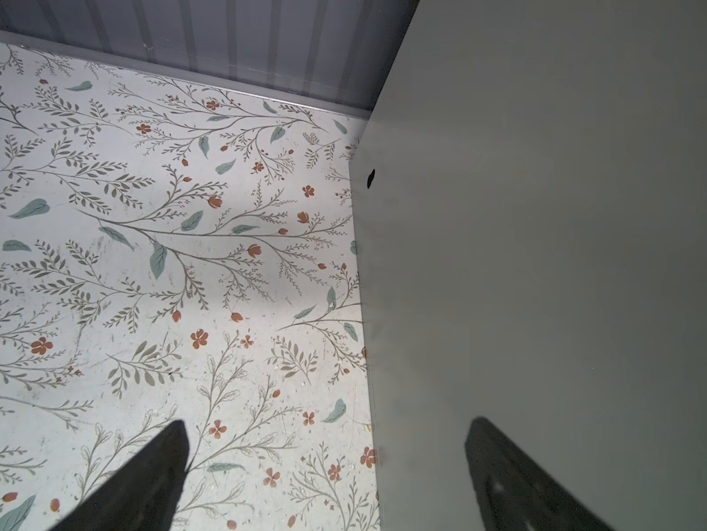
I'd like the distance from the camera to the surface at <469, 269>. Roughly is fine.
7 inches.
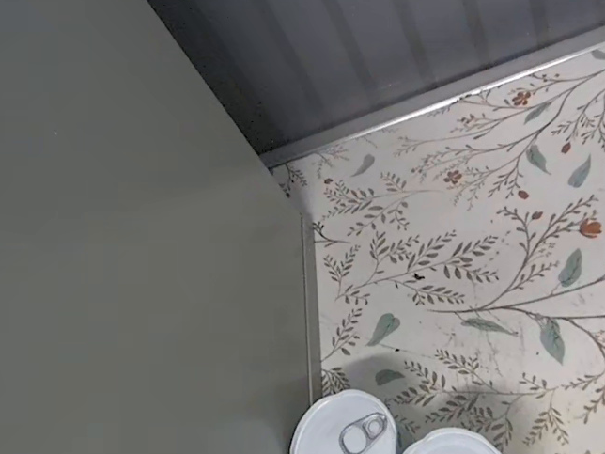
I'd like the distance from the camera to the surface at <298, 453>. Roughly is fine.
16 inches.
